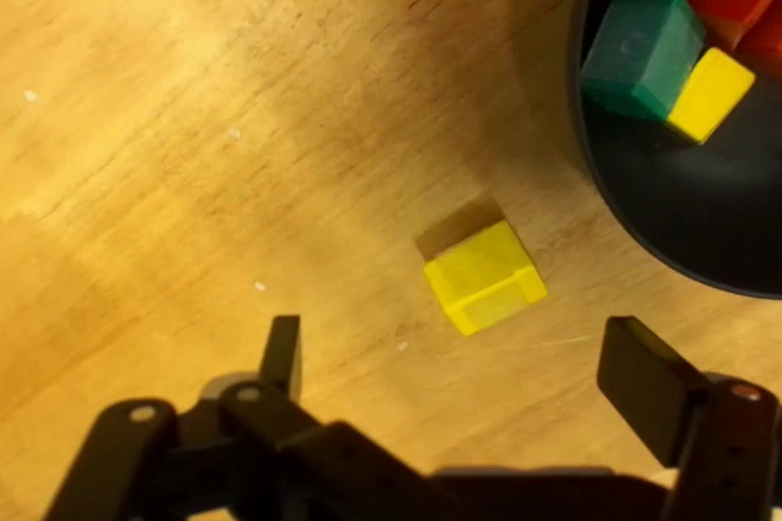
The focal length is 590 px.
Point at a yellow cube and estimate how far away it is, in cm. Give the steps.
Location: (712, 93)
Opposite edges: (686, 80), (730, 111)
Size in the image = √((730 − 686)² + (111 − 80)²) = 54 px
Real size ≈ 2.1 cm
Distance = focal length × real size ÷ size in the image = 590 × 2.1 ÷ 54 = 22.9 cm
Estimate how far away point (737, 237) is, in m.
0.220
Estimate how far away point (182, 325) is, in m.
0.297
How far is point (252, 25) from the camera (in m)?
0.236
